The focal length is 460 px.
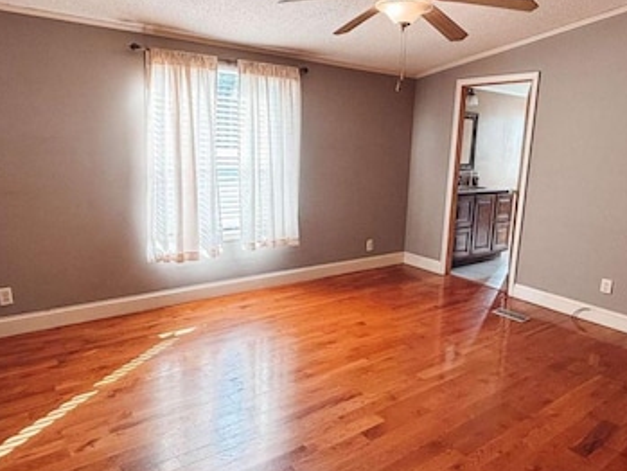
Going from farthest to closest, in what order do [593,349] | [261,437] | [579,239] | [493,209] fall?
[493,209]
[579,239]
[593,349]
[261,437]

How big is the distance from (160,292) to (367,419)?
2.21 m

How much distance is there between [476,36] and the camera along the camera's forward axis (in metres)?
3.79

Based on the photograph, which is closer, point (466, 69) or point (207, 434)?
point (207, 434)

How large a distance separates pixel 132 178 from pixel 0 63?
3.32ft

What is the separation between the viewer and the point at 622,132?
10.8 feet

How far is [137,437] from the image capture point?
7.12ft

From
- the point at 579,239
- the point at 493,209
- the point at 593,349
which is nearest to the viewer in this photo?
the point at 593,349

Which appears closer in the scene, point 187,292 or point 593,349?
point 593,349

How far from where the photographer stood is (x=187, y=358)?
2952 millimetres

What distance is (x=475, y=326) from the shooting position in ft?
11.4

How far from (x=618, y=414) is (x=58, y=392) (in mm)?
2956

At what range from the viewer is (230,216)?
4.07 metres

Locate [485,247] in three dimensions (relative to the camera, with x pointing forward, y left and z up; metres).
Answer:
(5.50, -2.15, -0.14)

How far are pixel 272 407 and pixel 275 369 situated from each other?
407 mm

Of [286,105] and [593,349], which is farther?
[286,105]

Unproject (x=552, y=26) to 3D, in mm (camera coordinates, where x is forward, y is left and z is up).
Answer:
(3560, -1947, 1691)

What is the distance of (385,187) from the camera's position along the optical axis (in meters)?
5.06

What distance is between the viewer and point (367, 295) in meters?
4.22

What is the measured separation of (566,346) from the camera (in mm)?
3111

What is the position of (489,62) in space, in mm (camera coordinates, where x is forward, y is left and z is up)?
(4244, -1696, 1649)

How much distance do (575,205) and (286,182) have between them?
2.49 meters

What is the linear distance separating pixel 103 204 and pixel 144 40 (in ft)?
4.03
